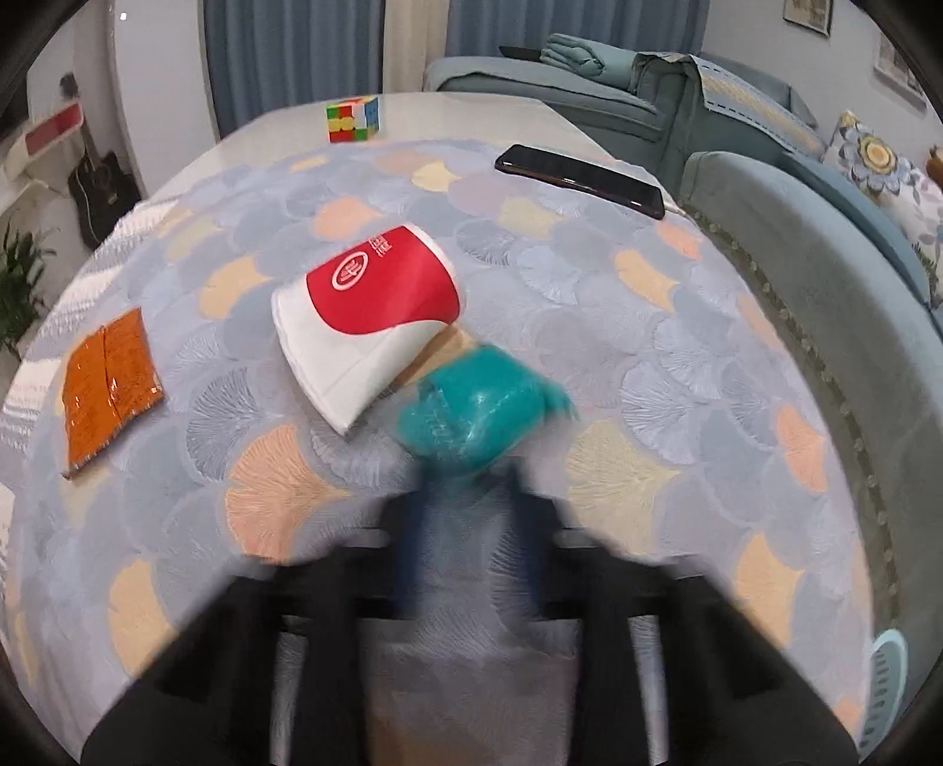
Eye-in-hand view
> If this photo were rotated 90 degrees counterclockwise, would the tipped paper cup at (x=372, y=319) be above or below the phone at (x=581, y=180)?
below
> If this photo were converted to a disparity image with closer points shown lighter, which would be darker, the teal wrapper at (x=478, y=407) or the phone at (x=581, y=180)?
the phone
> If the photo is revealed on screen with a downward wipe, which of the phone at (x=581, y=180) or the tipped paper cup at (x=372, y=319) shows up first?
the phone
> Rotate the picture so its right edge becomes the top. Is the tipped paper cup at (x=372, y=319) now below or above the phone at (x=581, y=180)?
below
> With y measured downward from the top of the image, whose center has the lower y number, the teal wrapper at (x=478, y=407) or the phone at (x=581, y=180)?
the phone
